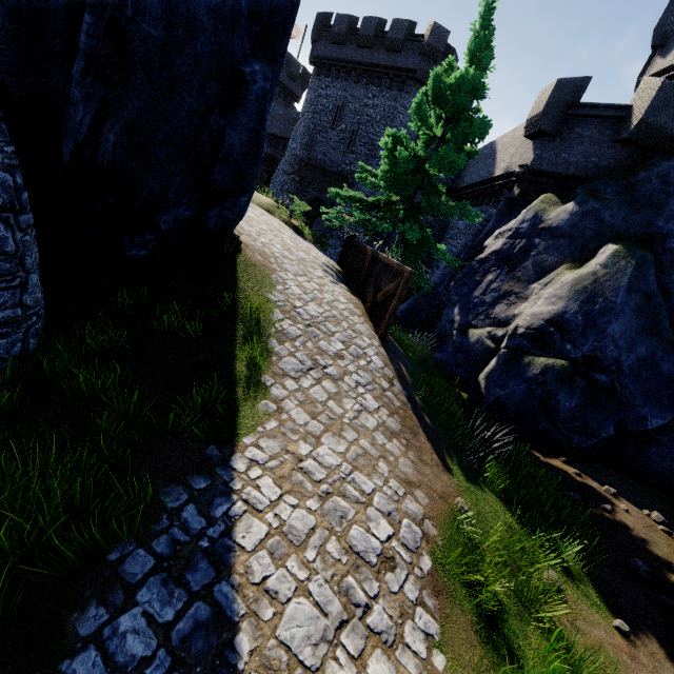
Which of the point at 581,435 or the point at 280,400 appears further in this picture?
the point at 581,435

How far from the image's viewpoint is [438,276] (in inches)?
667

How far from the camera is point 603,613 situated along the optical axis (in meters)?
4.75

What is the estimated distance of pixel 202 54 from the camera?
4.50 metres

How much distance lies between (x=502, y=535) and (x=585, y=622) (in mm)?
1274

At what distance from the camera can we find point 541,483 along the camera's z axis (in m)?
7.46

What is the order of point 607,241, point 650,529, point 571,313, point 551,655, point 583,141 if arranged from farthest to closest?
1. point 583,141
2. point 607,241
3. point 571,313
4. point 650,529
5. point 551,655

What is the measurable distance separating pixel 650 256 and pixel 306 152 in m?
26.7

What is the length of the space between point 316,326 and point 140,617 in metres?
5.70

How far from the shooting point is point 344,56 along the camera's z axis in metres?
26.5

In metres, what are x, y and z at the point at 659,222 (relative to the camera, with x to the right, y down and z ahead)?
(10.33, -3.66, 10.79)

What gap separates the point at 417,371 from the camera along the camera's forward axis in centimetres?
973

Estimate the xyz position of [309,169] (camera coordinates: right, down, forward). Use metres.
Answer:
(-2.41, -14.50, 29.09)

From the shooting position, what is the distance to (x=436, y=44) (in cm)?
2303

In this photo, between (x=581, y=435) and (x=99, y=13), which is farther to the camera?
(x=581, y=435)

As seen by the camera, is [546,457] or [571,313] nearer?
[546,457]

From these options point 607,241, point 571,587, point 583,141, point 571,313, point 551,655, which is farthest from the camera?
point 583,141

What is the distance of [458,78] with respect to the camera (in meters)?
11.2

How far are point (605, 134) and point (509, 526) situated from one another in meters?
14.9

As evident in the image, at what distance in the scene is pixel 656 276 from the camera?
10312 millimetres

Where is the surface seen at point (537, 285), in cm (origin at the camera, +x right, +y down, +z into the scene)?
(673, -171, 1130)

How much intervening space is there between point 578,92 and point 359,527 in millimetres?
17719

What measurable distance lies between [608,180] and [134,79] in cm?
1495
